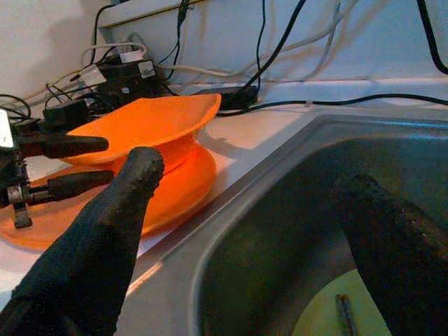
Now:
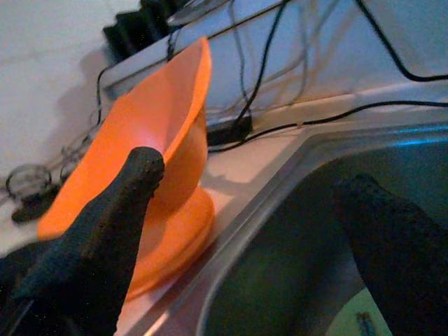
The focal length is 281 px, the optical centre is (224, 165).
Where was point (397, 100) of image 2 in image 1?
[414, 94]
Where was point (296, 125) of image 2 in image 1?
[304, 103]
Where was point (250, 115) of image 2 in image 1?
[258, 84]
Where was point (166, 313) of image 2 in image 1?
[159, 264]
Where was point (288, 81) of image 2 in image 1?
[306, 55]
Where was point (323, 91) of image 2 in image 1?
[341, 72]
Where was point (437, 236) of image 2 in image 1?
on the gripper
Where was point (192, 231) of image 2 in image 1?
[191, 187]
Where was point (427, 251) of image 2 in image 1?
on the gripper
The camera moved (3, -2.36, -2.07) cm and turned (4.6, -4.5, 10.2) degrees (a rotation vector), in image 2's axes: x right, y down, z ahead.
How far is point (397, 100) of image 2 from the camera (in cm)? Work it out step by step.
In image 1: (414, 94)
Lens distortion: small
With the camera's turn undone = (414, 94) rotated by (-4.6, 4.5, -10.2) degrees = (429, 79)
Parallax in x = 429 − 397 = 32 px
Pixels from centre = 429 − 224 = 205 px
Depth = (focal length × move right − pixels from centre × move ahead) / parallax = (281 × 3 − 205 × (-2.07)) / 32 = (843 − (-424.35)) / 32 = 1267.35 / 32 = 39.6 cm
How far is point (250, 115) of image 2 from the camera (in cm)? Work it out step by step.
In image 1: (258, 84)
Lens distortion: small
With the camera's turn undone = (258, 84) rotated by (-4.6, 4.5, -10.2) degrees = (267, 101)
Parallax in x = 267 − 250 = 17 px
Pixels from centre = 267 − 224 = 43 px
Depth = (focal length × move right − pixels from centre × move ahead) / parallax = (281 × 3 − 43 × (-2.07)) / 17 = (843 − (-89.01)) / 17 = 932.01 / 17 = 54.8 cm
